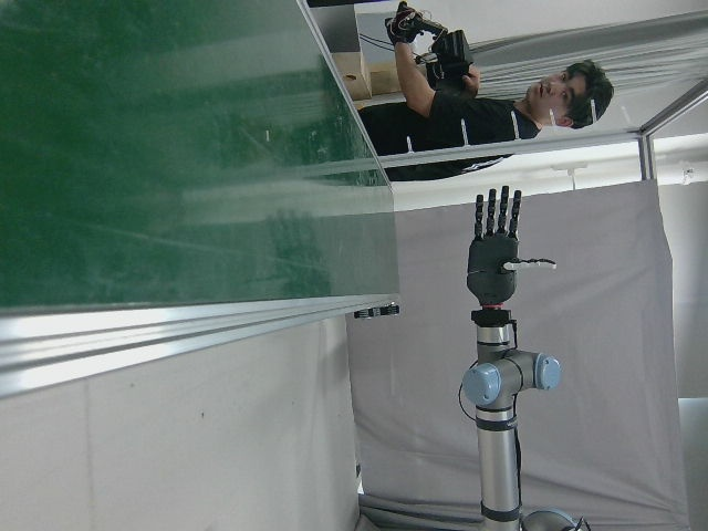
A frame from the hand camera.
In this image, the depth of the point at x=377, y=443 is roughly 1.56 metres.
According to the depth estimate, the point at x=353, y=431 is 1.57 metres from the camera.
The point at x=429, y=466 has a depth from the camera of 1.52 metres.
